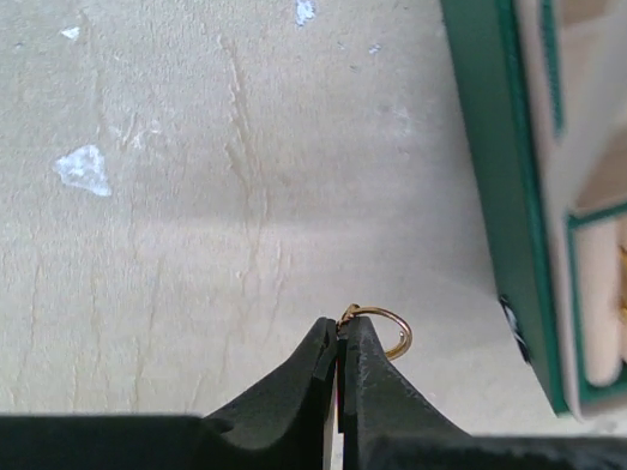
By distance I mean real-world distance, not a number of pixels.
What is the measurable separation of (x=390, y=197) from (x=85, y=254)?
107 millimetres

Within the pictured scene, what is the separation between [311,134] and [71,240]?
90 millimetres

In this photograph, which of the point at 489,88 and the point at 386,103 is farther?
the point at 386,103

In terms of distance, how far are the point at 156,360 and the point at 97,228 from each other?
0.206 ft

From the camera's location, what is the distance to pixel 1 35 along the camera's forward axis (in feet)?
0.493

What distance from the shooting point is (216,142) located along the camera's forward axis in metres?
0.166

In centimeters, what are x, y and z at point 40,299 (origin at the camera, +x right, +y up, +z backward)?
(-9.8, -2.3, -19.8)

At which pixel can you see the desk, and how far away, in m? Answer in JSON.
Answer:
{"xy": [158, 188], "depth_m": 0.175}

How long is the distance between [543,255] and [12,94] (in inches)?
6.08

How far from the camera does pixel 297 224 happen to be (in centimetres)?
18.2

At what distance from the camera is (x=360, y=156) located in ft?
0.552

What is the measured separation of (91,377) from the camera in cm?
22.0

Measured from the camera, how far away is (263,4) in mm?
144

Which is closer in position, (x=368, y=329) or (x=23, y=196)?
(x=368, y=329)

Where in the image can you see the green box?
(494, 188)

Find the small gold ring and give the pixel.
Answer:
(386, 330)

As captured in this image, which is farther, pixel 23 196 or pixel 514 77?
pixel 23 196

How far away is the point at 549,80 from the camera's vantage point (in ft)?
0.306

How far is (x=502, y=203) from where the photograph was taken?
143mm

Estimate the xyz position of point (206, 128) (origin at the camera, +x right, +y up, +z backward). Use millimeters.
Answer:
(-32, 33, -164)
